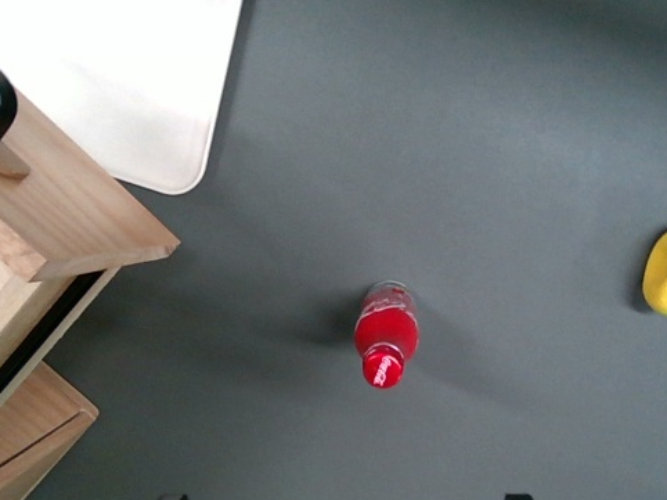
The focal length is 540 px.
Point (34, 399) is 5.4 centimetres above the table.
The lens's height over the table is 53.4 centimetres.
